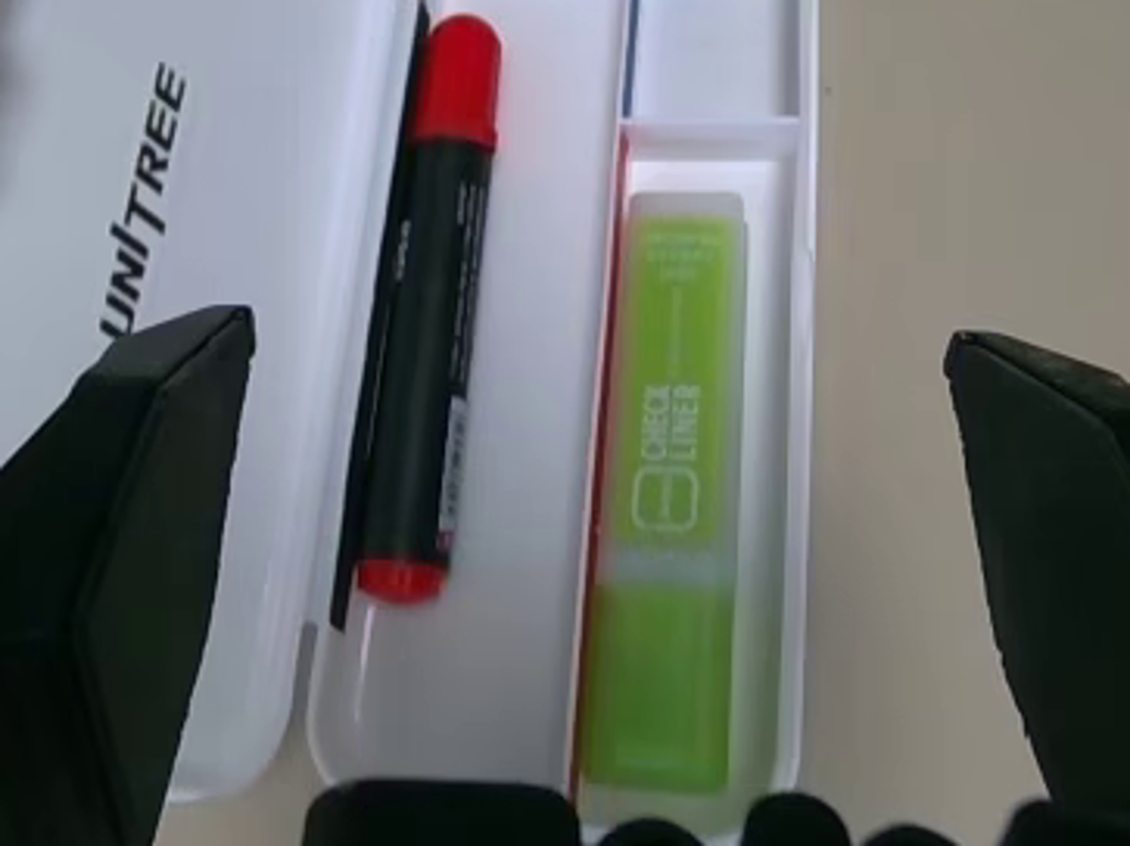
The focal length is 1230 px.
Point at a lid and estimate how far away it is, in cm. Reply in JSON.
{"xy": [166, 138], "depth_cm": 22.8}
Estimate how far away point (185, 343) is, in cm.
10.8
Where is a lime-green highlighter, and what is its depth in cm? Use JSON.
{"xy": [664, 583], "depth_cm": 21.9}
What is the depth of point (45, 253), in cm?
20.5
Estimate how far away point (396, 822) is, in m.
0.064
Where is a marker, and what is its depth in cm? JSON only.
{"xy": [449, 138], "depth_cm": 25.6}
